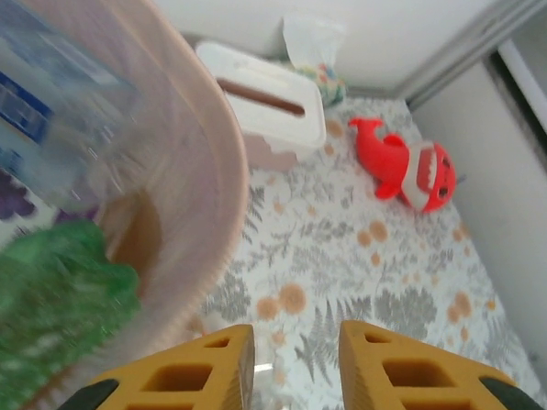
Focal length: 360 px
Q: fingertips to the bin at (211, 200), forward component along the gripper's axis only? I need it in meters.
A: 0.067
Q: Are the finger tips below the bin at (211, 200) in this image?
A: yes
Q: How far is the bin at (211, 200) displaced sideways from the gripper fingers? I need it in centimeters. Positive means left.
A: +3.5
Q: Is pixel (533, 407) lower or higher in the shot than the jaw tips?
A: lower
